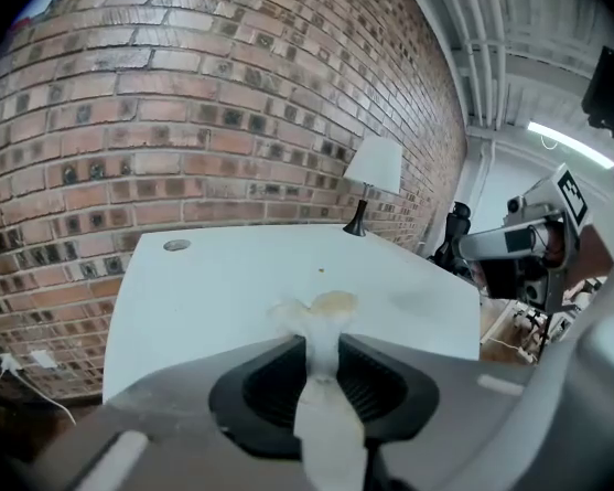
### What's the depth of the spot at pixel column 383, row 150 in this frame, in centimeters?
47.8cm.

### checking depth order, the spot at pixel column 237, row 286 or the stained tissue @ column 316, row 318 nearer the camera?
The stained tissue @ column 316, row 318.

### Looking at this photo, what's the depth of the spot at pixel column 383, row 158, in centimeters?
48.3cm.

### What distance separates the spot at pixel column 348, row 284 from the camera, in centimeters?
31.1cm.

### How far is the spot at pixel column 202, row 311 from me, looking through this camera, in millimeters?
188mm.

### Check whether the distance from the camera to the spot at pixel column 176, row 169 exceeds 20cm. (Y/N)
Y.

